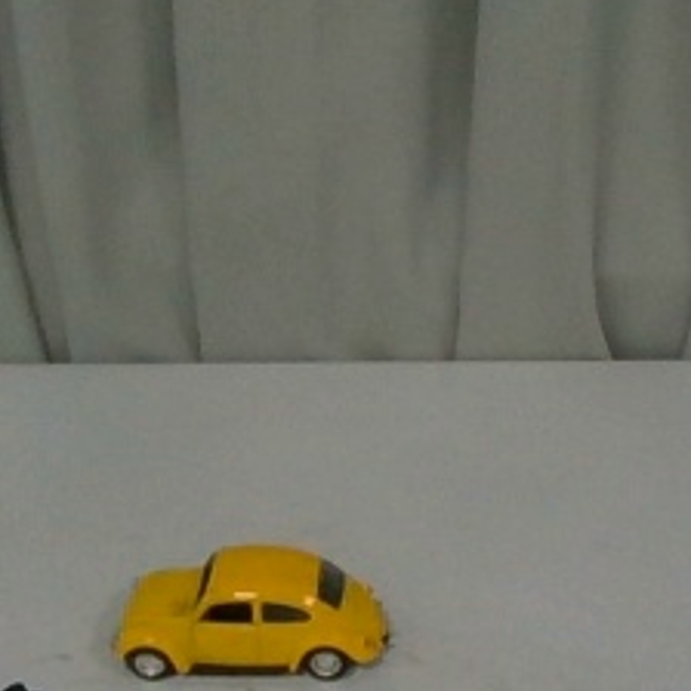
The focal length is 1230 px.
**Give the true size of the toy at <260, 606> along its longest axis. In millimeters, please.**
about 98 millimeters

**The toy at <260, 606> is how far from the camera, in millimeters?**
about 447 millimeters

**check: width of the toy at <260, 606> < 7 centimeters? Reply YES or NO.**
YES

